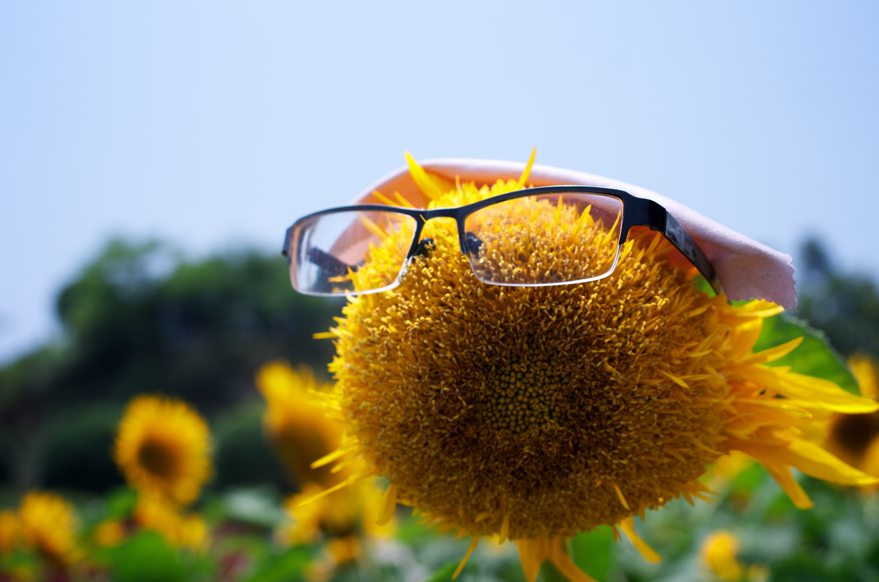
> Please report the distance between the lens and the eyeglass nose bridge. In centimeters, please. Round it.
22 cm.
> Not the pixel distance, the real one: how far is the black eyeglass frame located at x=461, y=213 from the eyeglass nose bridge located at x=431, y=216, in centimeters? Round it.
1 cm.
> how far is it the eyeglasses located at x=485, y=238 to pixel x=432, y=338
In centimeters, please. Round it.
4 cm.
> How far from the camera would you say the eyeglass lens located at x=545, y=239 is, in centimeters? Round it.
21 cm.
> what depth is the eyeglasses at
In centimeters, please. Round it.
21 cm.
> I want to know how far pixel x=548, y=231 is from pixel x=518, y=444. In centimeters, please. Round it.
7 cm.
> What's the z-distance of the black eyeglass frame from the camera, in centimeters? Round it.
22 cm.
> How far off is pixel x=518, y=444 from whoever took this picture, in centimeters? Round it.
21 cm.
